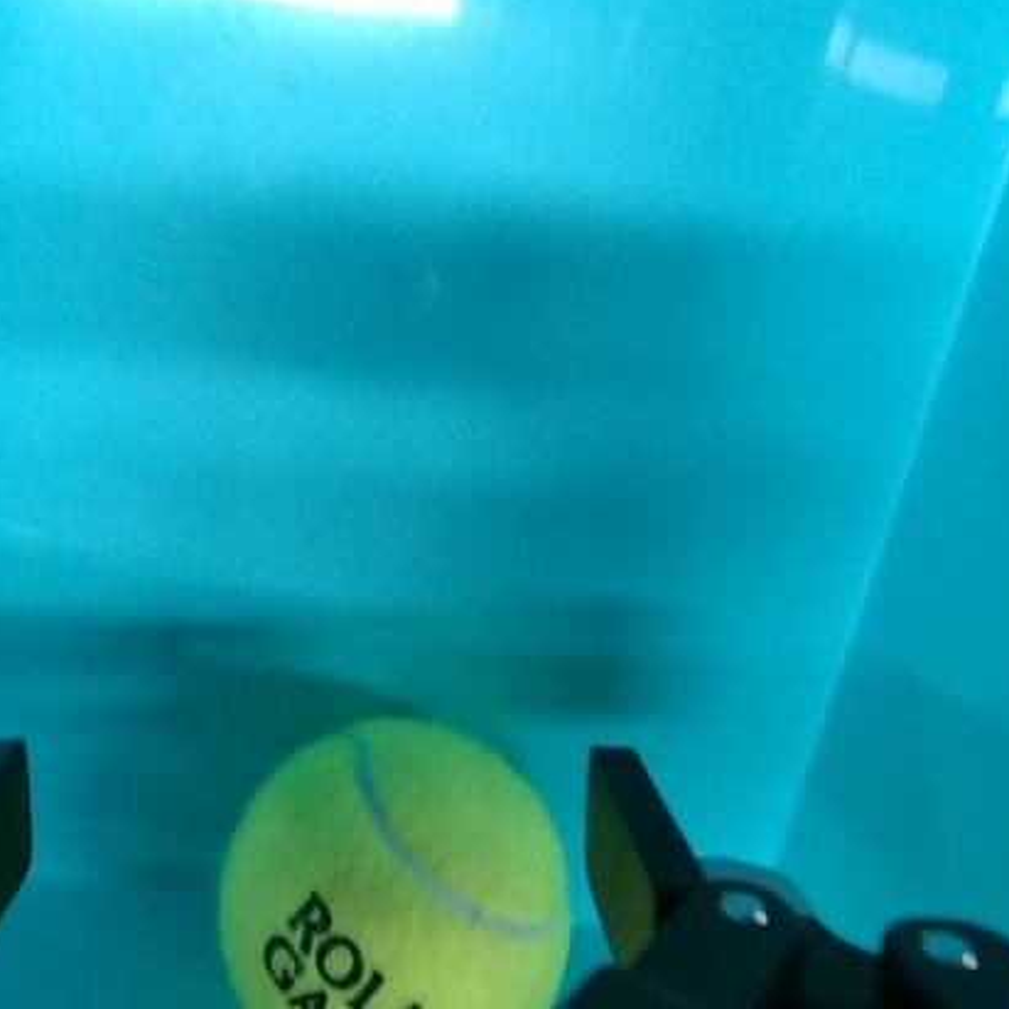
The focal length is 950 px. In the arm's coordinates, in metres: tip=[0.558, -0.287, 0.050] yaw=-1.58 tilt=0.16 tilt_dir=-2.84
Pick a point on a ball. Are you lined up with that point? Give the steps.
Ball: at (401, 875)
Where the gripper would land: (317, 641)
Error right in the image ≈ 0.015 m
Error up in the image ≈ -0.025 m
Image right, in the arm's axes = (cos(yaw), sin(yaw)) = (cos(-1.58), sin(-1.58)) = (-0.009, -1.000)
Image up, in the arm's axes = (-sin(yaw), cos(yaw)) = (1.000, -0.009)
Move = error right · image right + error up · image up = 0.015 · (-0.009, -1.000) + (-0.025) · (1.000, -0.009) = (-0.025, -0.015) m
Goal = tip + move = (0.558, -0.287) + (-0.025, -0.015) = (0.533, -0.302) m
Length of the move = √((-0.025)² + (-0.015)²) = 0.029 m
Lined up (within 0.02 m)? 0.029 ≥ 0.02, so no
